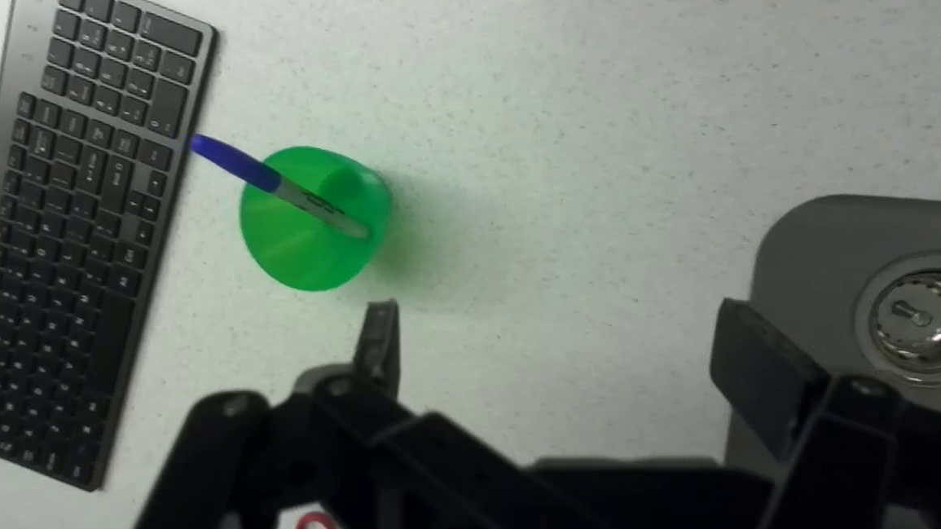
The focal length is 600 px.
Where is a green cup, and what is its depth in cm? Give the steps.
Pixel: (307, 254)
Opposite edges: (246, 186), (374, 250)
Span in pixels = sqrt((374 - 246)**2 + (250 - 186)**2) = 143 px
Real span ~ 7.9 cm
Distance from the camera = focal length * real span / span in pixels = 600 * 7.9 / 143 = 33.1 cm
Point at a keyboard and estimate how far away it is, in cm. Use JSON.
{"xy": [104, 61], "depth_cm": 39.4}
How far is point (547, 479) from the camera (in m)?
0.091
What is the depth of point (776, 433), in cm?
13.0
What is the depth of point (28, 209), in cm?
42.5
